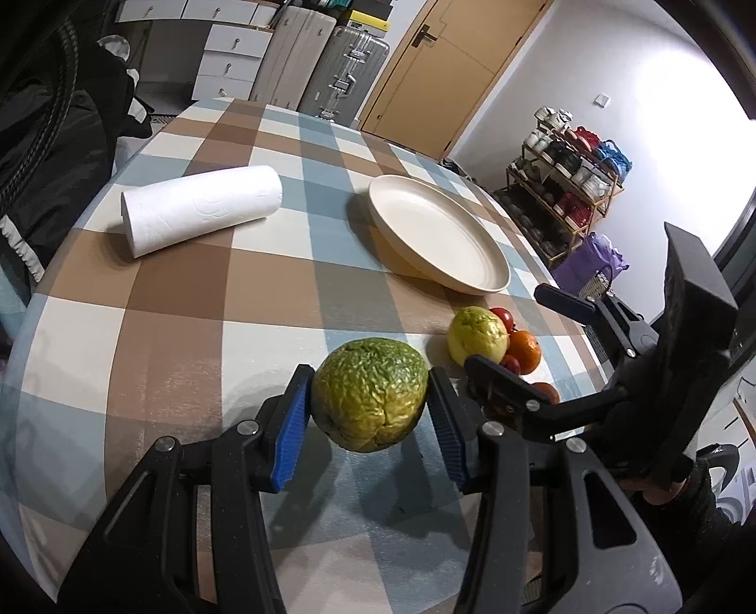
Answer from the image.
Is the rough green fruit near (368, 387)'s width bigger than 0.08m? Write 1 for yes and 0 for no. 0
quick check: the white paper towel roll near (164, 214) or the rough green fruit near (368, 387) closer to cam? Answer in a sentence. Comparing how far the white paper towel roll near (164, 214) and the rough green fruit near (368, 387) are from the camera, the nearer is the rough green fruit.
Can you tell how far the shoe rack near (552, 256) is from the camera? Answer in a sentence. Along the camera's viewing axis, the shoe rack near (552, 256) is 1.394m out.
